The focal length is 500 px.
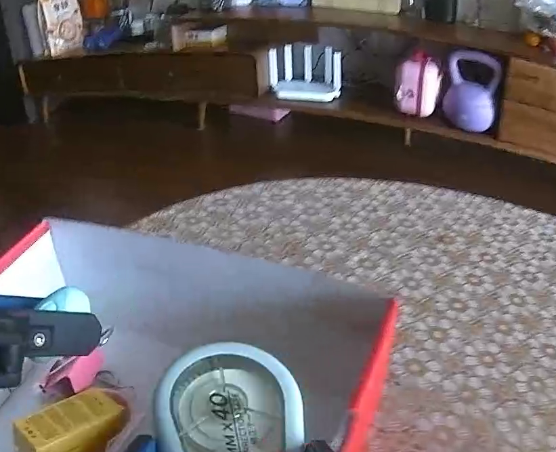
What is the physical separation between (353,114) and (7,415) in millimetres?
1582

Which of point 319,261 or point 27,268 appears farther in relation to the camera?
point 319,261

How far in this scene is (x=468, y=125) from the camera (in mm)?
1577

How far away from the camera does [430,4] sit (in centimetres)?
164.7

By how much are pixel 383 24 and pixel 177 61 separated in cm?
76.4

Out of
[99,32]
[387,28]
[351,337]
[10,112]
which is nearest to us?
[351,337]

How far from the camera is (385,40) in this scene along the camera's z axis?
183.8 cm

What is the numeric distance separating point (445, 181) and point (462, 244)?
1.194 meters

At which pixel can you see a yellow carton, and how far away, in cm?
(72, 428), 28.1 cm

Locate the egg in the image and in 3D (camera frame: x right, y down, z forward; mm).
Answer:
(65, 303), at (-91, 31, 201)

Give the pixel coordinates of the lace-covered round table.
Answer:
(549, 343)

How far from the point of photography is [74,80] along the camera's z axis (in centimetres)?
203.2

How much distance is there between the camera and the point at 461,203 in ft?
1.945

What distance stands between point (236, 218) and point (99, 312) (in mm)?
202

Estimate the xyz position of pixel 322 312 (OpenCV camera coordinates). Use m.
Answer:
(0.028, 0.054, 0.318)

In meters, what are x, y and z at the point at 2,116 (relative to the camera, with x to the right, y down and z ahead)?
(-1.376, -0.626, 2.283)

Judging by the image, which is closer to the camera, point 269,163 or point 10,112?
point 269,163

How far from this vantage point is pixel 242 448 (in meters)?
0.128

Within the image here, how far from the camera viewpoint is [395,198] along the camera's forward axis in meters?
0.599

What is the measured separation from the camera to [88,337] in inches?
7.83
